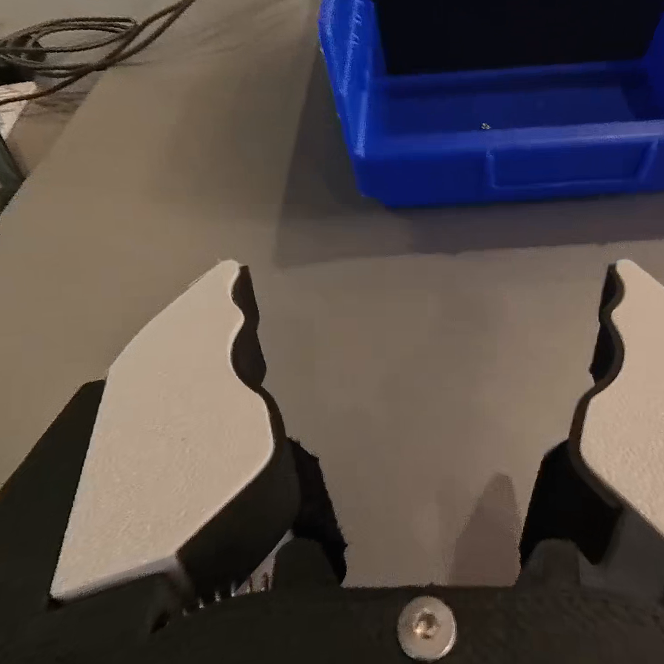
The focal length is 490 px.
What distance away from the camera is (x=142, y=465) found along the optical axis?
0.260ft

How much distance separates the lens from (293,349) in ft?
0.757

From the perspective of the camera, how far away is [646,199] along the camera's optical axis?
23.5 cm

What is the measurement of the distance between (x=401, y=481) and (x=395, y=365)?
1.99 inches

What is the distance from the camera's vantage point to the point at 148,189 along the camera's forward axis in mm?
318

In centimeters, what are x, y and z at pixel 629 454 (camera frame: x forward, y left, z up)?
(6.6, -4.4, -1.8)

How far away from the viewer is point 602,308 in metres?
0.109

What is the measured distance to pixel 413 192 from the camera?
0.772 ft

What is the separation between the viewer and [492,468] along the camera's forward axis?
7.12 inches

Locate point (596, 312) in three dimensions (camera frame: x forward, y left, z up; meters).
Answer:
(0.206, -0.123, 0.009)

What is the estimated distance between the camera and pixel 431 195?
0.238 metres

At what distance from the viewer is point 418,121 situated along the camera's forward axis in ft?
1.005

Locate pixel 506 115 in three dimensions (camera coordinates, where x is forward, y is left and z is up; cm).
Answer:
(29.3, -11.5, 14.3)
